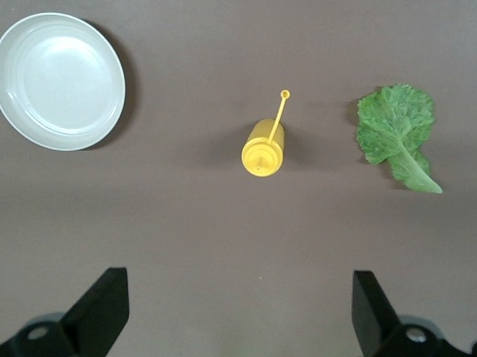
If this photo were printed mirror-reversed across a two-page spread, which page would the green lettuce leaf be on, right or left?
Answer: Left.
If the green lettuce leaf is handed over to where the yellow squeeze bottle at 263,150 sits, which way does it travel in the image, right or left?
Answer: Left.
